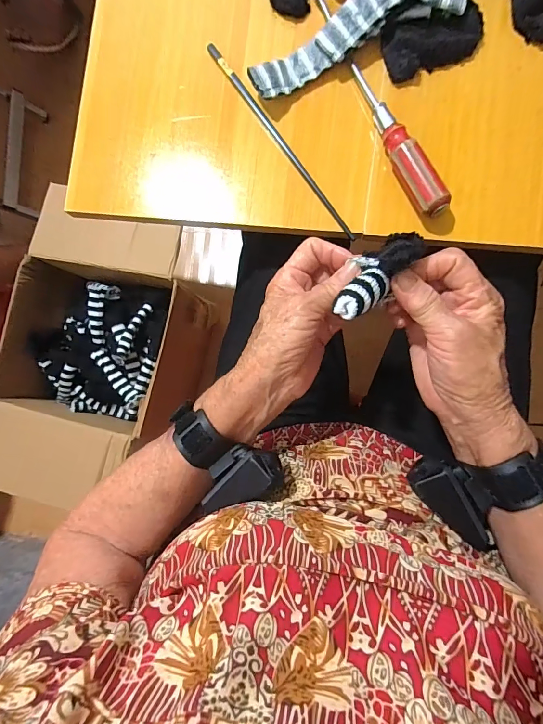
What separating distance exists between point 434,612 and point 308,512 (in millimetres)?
94

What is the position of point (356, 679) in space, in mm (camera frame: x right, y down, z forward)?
(43, 160, 184)

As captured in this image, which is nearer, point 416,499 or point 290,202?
point 416,499

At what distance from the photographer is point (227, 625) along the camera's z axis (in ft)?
0.63

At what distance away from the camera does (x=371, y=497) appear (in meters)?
0.28

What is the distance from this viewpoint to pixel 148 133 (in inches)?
14.23

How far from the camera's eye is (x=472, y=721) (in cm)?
16.4

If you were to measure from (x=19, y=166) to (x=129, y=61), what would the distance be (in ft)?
2.43

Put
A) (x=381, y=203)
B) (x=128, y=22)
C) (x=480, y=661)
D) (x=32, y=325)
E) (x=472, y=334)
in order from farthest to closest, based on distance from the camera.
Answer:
(x=32, y=325)
(x=128, y=22)
(x=381, y=203)
(x=472, y=334)
(x=480, y=661)

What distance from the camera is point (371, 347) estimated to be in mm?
452

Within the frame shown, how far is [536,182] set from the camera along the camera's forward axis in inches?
12.25

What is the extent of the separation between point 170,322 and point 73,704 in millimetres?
519

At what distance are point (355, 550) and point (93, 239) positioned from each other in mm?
651

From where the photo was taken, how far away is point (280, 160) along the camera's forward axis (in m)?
0.34

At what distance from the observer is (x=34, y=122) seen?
0.94m

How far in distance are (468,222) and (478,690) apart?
0.32 meters

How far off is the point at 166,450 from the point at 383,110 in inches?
13.52

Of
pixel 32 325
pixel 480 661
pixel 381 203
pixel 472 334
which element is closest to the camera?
pixel 480 661

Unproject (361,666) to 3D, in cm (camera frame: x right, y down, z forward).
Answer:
(4.7, 15.8, 19.0)

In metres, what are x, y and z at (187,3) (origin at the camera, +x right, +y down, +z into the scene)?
(-0.084, -0.359, 0.366)

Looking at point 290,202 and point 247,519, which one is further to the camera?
point 290,202

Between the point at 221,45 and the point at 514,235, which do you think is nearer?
the point at 514,235

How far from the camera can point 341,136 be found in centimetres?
33.6
